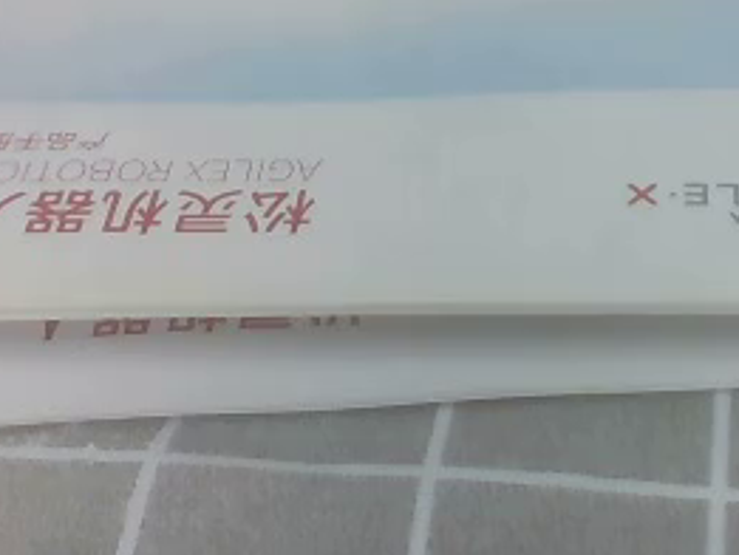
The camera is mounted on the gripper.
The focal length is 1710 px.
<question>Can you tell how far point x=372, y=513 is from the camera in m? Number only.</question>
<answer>0.281</answer>
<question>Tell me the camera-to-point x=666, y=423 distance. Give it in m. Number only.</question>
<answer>0.286</answer>
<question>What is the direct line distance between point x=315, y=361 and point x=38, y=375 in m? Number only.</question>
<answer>0.050</answer>
